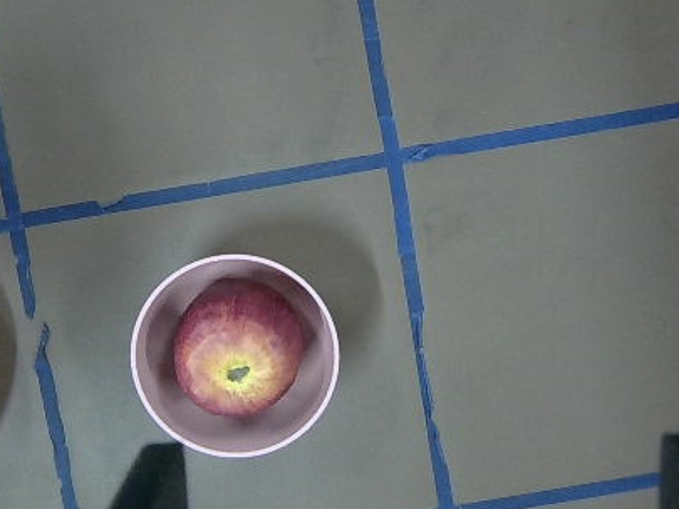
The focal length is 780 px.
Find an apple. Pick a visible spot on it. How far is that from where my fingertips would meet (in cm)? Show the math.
Where the fingertips would meet: at (418, 456), depth ≈ 16.0 cm
Apple: at (240, 340), depth ≈ 44.1 cm
Ahead = object depth - fingertip depth = 44.1 - 16.0 = 28.1 cm
Right of the fingertips ≈ -7.9 cm
Down from the fingertips ≈ 3.5 cm
Straight-line distance = sqrt(ahead^2 + right^2 + down^2) = sqrt(28.1^2 + (-7.9)^2 + 3.5^2) = 29.4 cm
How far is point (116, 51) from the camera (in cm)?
48.8
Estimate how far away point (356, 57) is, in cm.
48.9
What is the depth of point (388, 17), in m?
0.487
